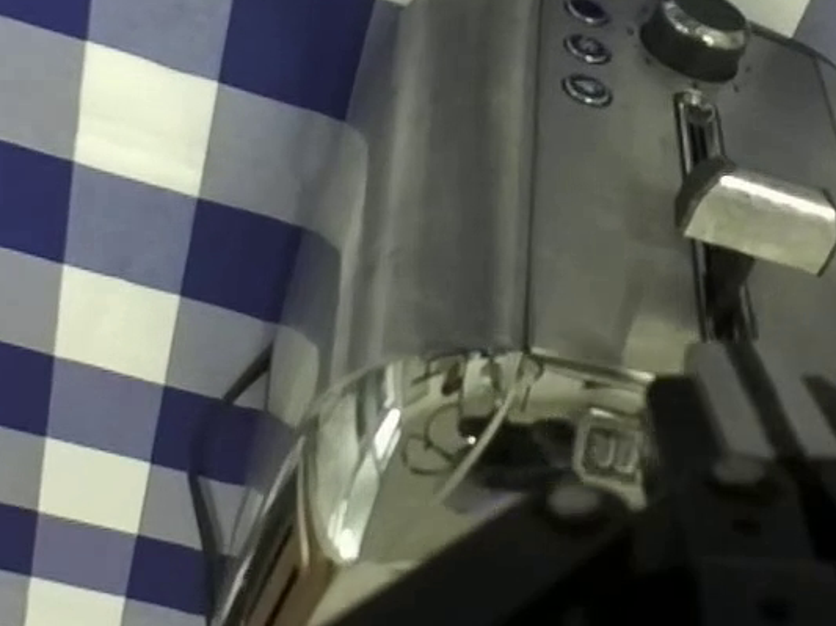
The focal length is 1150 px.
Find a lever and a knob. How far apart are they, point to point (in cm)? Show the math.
Lever: at (761, 218), depth ≈ 20.7 cm
Knob: at (698, 35), depth ≈ 27.6 cm
Gap in the image plane ≈ 4.9 cm
Depth gap = 27.6 - 20.7 = 6.9 cm
Straight-line distance = √(gap in the image plane² + depth gap²) = √(4.9² + 6.9²) = 8.5 cm
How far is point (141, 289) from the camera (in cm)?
39.1
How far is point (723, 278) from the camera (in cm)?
21.7
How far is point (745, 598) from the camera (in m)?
0.099
